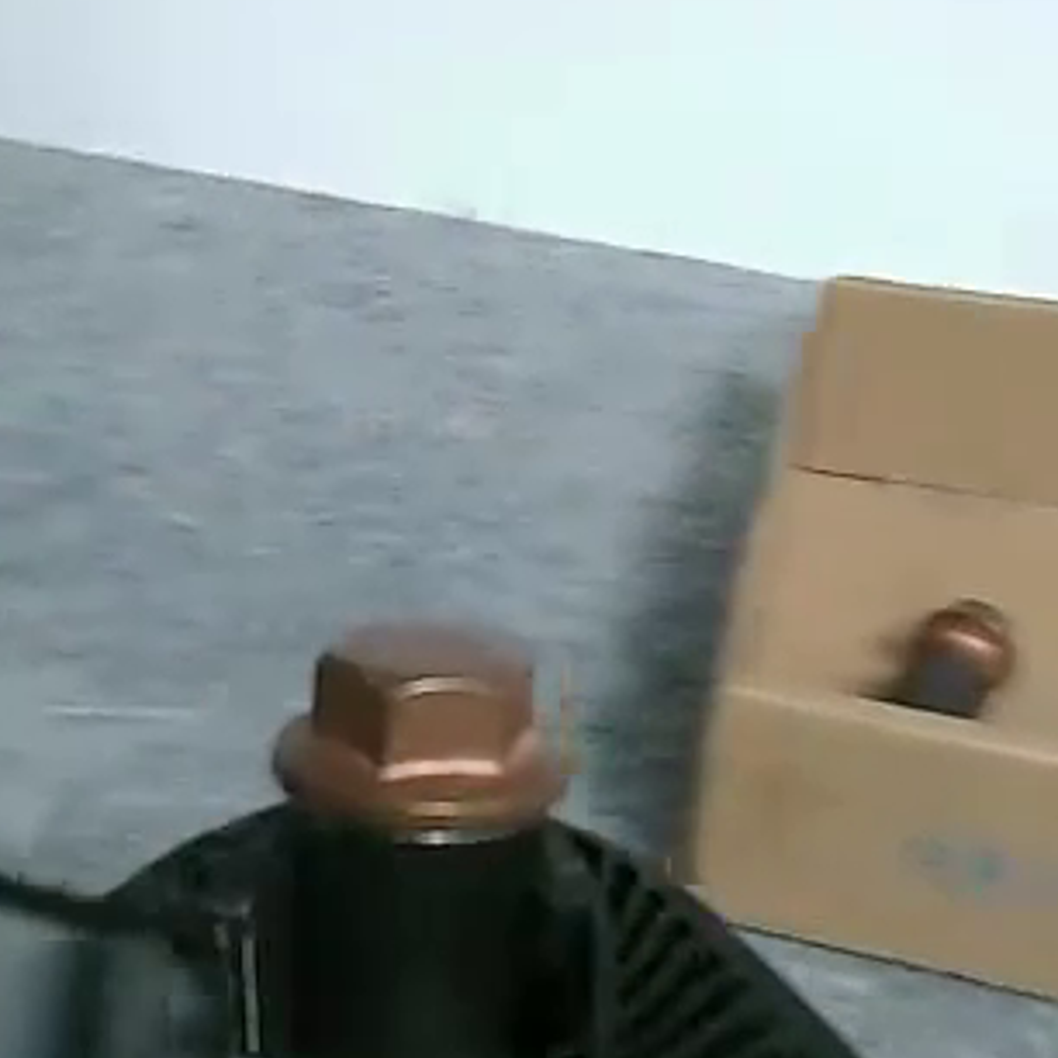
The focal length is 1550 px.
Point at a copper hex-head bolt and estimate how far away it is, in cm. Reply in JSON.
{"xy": [420, 731], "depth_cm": 10.8}
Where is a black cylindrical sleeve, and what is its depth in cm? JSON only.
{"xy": [406, 1056], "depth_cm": 11.2}
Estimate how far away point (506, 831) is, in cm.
11.0
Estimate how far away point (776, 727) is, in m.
0.235
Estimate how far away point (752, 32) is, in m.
0.432
